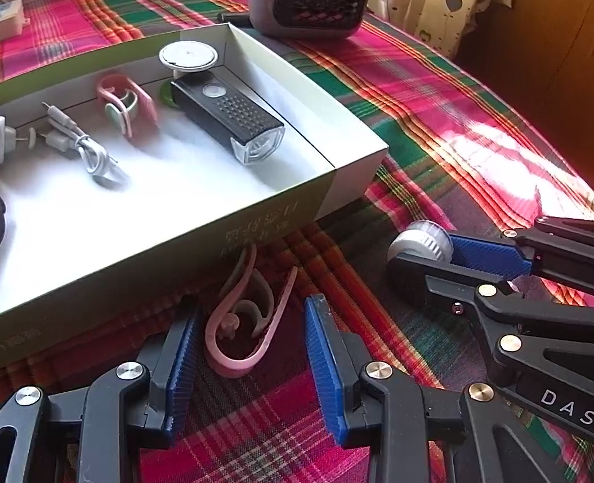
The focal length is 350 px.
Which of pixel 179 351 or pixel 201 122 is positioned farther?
pixel 201 122

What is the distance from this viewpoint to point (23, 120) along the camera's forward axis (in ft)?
0.485

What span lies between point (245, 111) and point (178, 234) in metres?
0.088

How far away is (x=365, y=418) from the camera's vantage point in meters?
0.071

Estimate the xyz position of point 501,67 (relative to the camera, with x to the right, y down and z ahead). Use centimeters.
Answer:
(60.3, -47.1, 77.2)

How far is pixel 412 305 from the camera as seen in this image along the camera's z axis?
0.149 m

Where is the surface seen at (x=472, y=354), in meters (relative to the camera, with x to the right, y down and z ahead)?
(0.083, 0.053, 0.141)

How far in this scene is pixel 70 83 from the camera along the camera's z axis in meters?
0.156

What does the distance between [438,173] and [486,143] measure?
0.300 feet

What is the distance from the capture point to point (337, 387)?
77 millimetres

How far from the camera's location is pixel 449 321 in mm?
149

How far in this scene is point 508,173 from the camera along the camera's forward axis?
0.237 meters

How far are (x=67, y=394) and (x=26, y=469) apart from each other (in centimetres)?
2.8

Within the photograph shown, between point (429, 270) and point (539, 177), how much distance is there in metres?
0.213

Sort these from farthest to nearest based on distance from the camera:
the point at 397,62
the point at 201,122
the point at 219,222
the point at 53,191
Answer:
the point at 397,62, the point at 201,122, the point at 53,191, the point at 219,222

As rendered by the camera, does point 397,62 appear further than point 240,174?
Yes

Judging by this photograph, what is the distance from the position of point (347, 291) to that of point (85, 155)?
140 millimetres

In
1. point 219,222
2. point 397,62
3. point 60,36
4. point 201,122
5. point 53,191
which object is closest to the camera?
point 219,222

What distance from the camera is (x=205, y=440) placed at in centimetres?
10.0

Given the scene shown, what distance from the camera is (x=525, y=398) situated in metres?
0.082

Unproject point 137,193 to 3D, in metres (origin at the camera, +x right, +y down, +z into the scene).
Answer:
(-0.073, -0.022, 0.147)

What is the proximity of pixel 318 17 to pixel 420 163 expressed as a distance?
165mm

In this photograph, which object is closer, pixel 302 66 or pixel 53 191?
pixel 53 191
